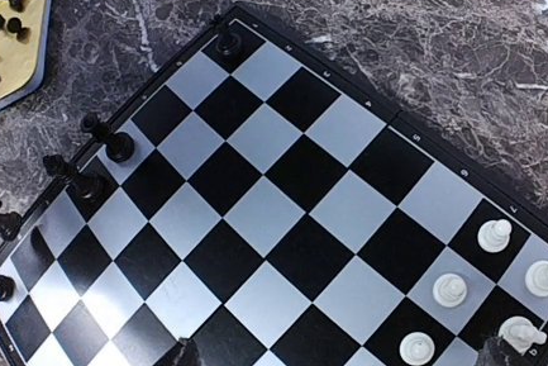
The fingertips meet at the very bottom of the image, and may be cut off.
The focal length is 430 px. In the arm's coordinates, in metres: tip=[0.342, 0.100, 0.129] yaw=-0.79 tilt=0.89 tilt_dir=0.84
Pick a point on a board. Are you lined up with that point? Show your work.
Board: pixel (284, 218)
Going straight down, the gripper lands at: (358, 350)
Gap right in the image ≈ -0.038 m
Gap up in the image ≈ 0.066 m
Image right, in the arm's axes = (cos(yaw), sin(yaw)) = (cos(-0.79), sin(-0.79)) = (0.704, -0.710)
Image up, in the arm's axes = (-sin(yaw), cos(yaw)) = (0.710, 0.704)
Move = gap right * image right + gap up * image up = -0.038 * (0.704, -0.710) + 0.066 * (0.710, 0.704) = (0.020, 0.073) m
New position = tip + move = (0.342, 0.100) + (0.020, 0.073) = (0.362, 0.173) m
Length of the move = sqrt(0.020^2 + 0.073^2) = 0.076 m
Lined up (within 0.02 m)? 0.076 >= 0.02, so no
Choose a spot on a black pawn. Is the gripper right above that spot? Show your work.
Black pawn: pixel (118, 143)
Going straight down, the gripper lands at: (358, 350)
Gap right in the image ≈ -0.141 m
Gap up in the image ≈ 0.108 m
Image right, in the arm's axes = (cos(yaw), sin(yaw)) = (cos(-0.79), sin(-0.79)) = (0.704, -0.710)
Image up, in the arm's axes = (-sin(yaw), cos(yaw)) = (0.710, 0.704)
Move = gap right * image right + gap up * image up = -0.141 * (0.704, -0.710) + 0.108 * (0.710, 0.704) = (-0.023, 0.176) m
New position = tip + move = (0.342, 0.100) + (-0.023, 0.176) = (0.319, 0.276) m
Length of the move = sqrt((-0.023)^2 + 0.176^2) = 0.177 m
Lined up (within 0.02 m)? 0.177 >= 0.02, so no
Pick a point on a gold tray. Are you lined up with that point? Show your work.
Gold tray: pixel (17, 60)
Going straight down, the gripper lands at: (358, 350)
Gap right in the image ≈ -0.304 m
Gap up in the image ≈ 0.209 m
Image right, in the arm's axes = (cos(yaw), sin(yaw)) = (cos(-0.79), sin(-0.79)) = (0.704, -0.710)
Image up, in the arm's axes = (-sin(yaw), cos(yaw)) = (0.710, 0.704)
Move = gap right * image right + gap up * image up = -0.304 * (0.704, -0.710) + 0.209 * (0.710, 0.704) = (-0.066, 0.363) m
New position = tip + move = (0.342, 0.100) + (-0.066, 0.363) = (0.276, 0.463) m
Length of the move = sqrt((-0.066)^2 + 0.363^2) = 0.369 m
Lined up (within 0.02 m)? 0.369 >= 0.02, so no
